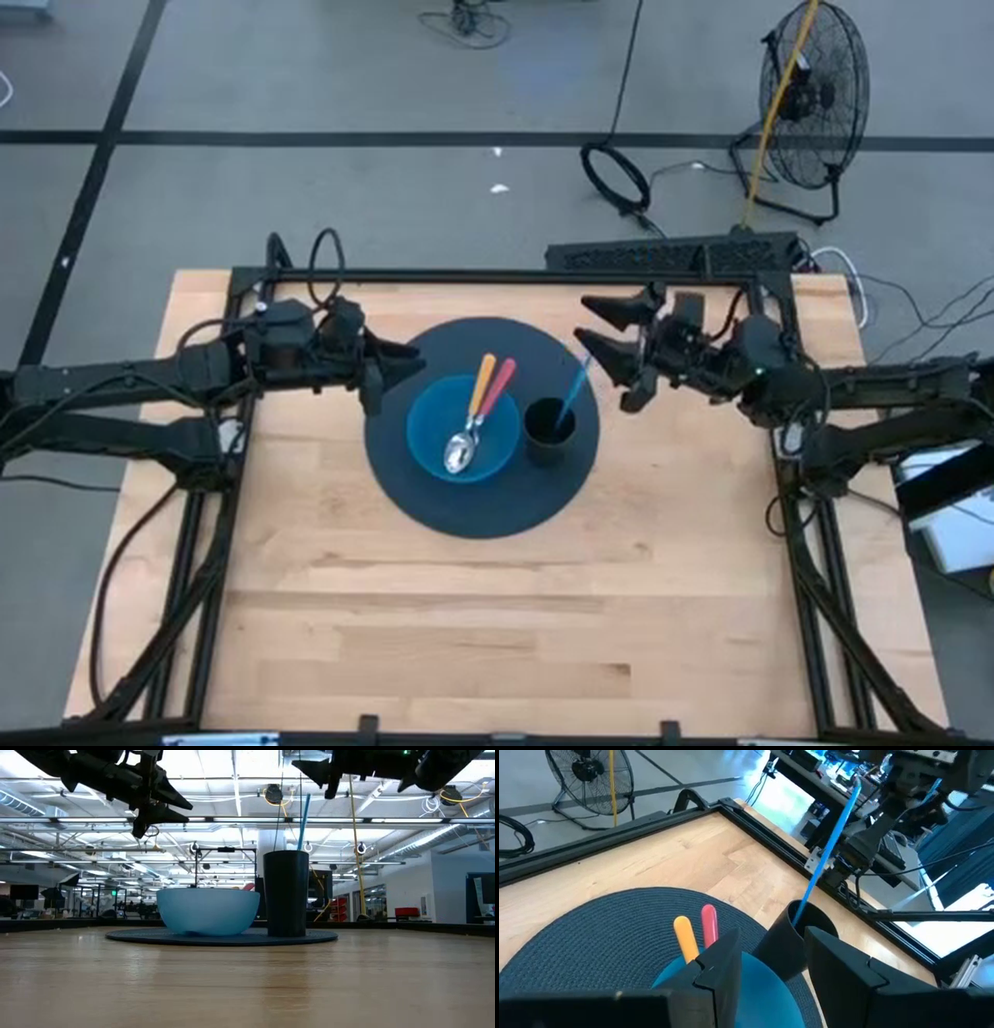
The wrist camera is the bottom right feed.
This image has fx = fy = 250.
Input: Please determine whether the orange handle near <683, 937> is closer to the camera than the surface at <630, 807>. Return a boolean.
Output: True
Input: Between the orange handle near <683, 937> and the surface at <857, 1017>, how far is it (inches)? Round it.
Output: I get 8 in.
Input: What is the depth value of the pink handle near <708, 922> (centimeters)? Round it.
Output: 27 cm or so.
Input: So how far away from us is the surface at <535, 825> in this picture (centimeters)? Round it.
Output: 144 cm, roughly.
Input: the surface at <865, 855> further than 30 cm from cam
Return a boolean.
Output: True
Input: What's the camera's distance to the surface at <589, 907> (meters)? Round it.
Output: The depth is 0.32 m.
